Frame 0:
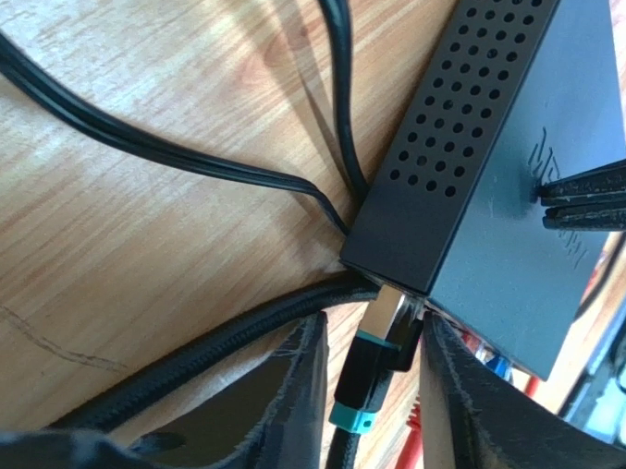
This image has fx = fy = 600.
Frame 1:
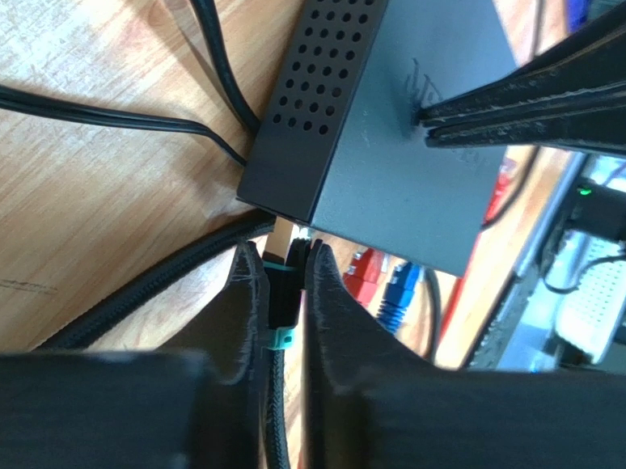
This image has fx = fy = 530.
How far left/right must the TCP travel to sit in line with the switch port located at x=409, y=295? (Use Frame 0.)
0.008 metres right
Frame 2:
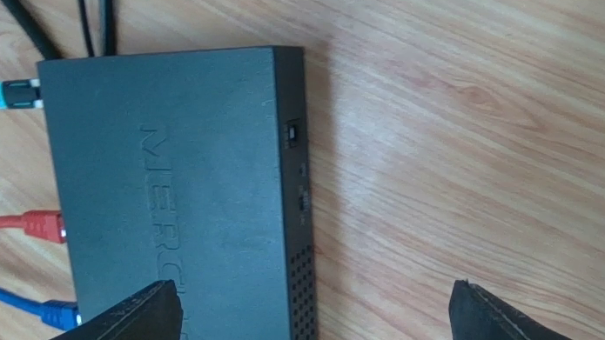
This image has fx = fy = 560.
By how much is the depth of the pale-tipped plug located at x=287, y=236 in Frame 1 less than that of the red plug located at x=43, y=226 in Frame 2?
0.110 metres
